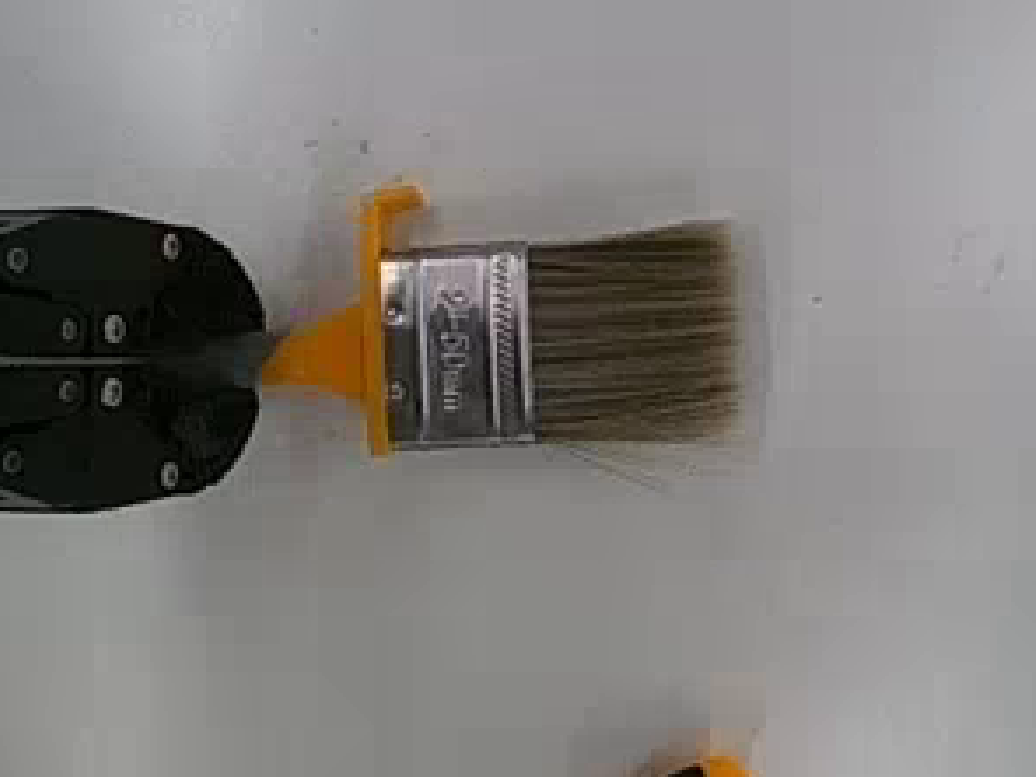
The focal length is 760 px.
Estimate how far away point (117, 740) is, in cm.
21.5
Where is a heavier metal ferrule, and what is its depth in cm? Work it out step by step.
Location: (456, 313)
Endpoints: (453, 251), (462, 443)
Span in pixels = √((462 - 453)² + (443 - 251)²) = 192 px
Actual span ≈ 4.6 cm
Depth = focal length × actual span / span in pixels = 760 × 4.6 / 192 = 18.2 cm
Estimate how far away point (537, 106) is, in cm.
19.6
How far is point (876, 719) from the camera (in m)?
0.229
